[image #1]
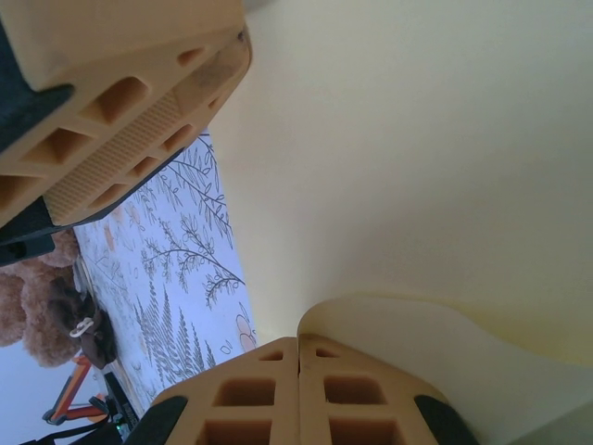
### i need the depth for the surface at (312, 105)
0.073 m.

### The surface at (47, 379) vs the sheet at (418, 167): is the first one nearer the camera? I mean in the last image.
Nope.

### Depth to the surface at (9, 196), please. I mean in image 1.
0.060 m.

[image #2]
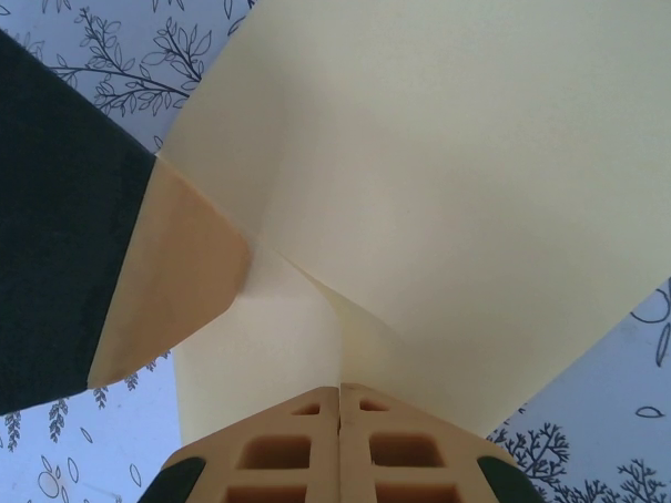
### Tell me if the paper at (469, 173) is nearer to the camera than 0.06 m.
Nope.

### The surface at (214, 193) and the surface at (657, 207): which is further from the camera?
The surface at (214, 193).

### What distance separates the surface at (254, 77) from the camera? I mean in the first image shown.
0.085 m.

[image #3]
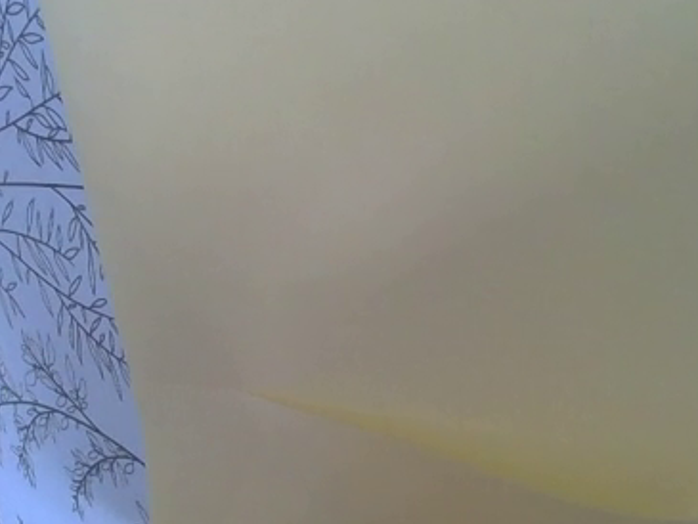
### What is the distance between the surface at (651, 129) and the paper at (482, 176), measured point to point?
0.015 m.

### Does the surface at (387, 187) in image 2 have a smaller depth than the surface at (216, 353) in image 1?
Yep.

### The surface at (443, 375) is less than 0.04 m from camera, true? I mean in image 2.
Nope.

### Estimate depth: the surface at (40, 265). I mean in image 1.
0.415 m.

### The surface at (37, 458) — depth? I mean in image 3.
0.158 m.

